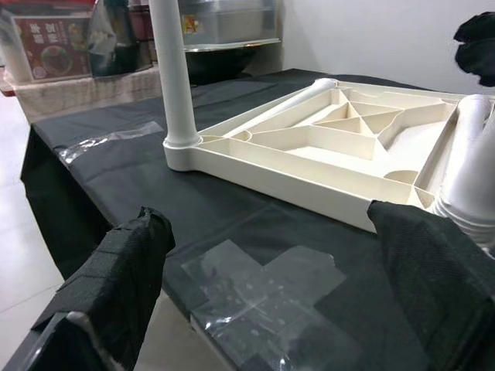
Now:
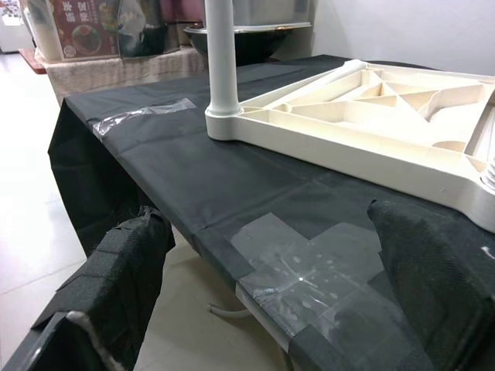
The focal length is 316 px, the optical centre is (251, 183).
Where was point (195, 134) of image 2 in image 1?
[161, 159]
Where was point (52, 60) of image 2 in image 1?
[22, 81]
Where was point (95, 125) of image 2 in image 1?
[62, 152]
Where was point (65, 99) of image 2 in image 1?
[32, 125]
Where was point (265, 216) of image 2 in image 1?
[223, 242]
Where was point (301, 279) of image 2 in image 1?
[252, 306]
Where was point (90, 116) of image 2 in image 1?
[57, 143]
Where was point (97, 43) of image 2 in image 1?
[67, 63]
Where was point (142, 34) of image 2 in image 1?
[114, 53]
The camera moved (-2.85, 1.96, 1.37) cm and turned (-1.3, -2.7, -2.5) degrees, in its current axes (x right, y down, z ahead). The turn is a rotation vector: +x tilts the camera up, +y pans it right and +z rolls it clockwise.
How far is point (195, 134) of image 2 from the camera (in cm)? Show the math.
Match in image 1: (161, 159)
Lens distortion: small
Corrected for the turn = (161, 159) rotated by (1.3, 2.7, 2.5) degrees = (178, 149)
Parallax in x = 178 - 195 = -17 px
Pixels from centre = 178 - 251 = -73 px
Depth = (focal length * move right - pixels from centre * move ahead) / parallax = (316 * (-2.85) - (-73) * 1.37) / (-17) = (-900.6 - (-100.01)) / (-17) = -800.59 / (-17) = 47.1 cm
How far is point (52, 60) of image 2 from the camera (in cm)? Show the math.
Match in image 1: (22, 81)
Lens distortion: small
Corrected for the turn = (22, 81) rotated by (1.3, 2.7, 2.5) degrees = (47, 67)
Parallax in y = 67 - 60 = 7 px, too small to triangulate
Depth: about 101.3 cm
